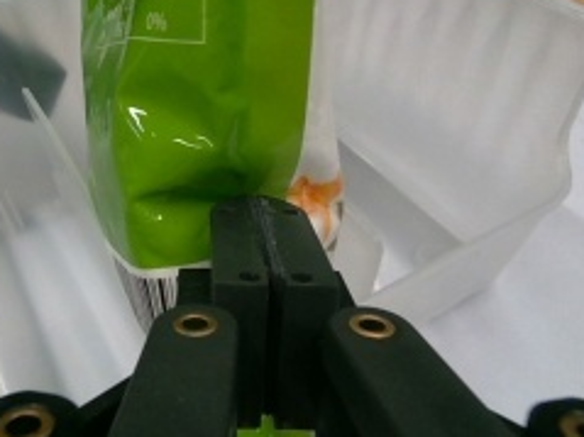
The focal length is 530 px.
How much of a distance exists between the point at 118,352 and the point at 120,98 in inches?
4.33

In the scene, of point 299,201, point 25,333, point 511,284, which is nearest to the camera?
point 299,201

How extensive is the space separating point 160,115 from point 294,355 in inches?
2.04

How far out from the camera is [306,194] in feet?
0.41

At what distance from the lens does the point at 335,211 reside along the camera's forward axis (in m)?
0.13

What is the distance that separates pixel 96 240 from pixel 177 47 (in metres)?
0.14

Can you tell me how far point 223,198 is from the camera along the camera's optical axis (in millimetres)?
114

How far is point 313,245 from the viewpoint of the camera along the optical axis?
9.2 cm

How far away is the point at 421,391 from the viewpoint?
0.207 feet

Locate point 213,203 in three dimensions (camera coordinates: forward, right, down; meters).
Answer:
(0.111, -0.017, -0.003)

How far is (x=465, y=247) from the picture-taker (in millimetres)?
154

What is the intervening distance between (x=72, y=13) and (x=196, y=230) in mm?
112

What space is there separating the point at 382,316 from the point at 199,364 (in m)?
0.03

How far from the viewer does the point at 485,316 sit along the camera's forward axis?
20.3 cm

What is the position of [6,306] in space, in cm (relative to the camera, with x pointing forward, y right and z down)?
(18.8, -10.9, 3.4)

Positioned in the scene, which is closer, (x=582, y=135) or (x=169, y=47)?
(x=169, y=47)

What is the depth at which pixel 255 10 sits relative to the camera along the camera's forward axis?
0.09m

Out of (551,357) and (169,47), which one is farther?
(551,357)

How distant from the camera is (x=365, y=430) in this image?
0.208 ft

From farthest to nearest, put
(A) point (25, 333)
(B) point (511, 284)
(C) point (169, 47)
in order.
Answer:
(B) point (511, 284), (A) point (25, 333), (C) point (169, 47)

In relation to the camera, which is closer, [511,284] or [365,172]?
[511,284]

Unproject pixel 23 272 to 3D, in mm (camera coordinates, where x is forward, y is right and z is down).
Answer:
(199, -108, 22)

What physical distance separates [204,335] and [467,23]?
167mm
